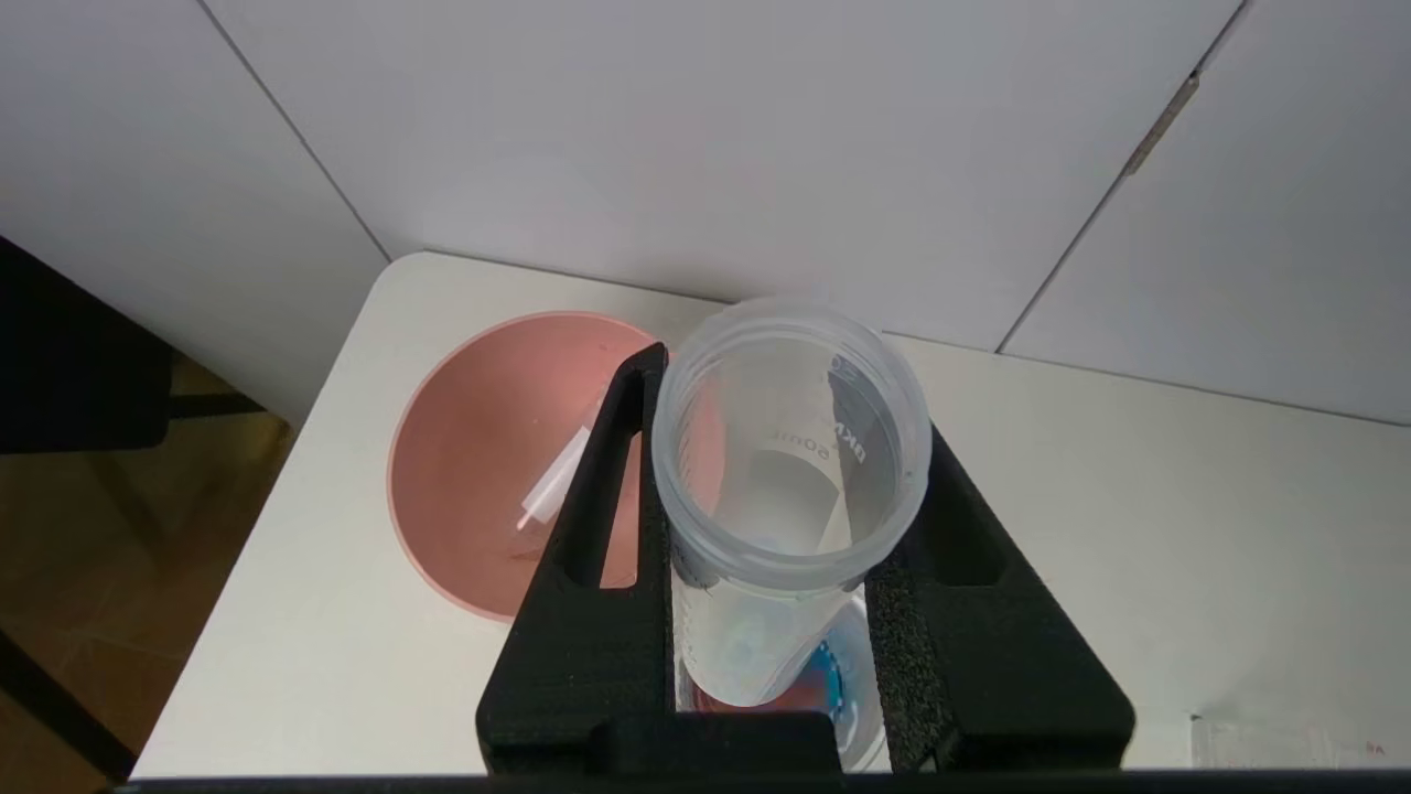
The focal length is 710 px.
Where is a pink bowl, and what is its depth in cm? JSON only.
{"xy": [507, 398], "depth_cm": 38.2}
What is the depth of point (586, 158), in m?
0.346
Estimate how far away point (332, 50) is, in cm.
31.6
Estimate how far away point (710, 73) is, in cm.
28.3
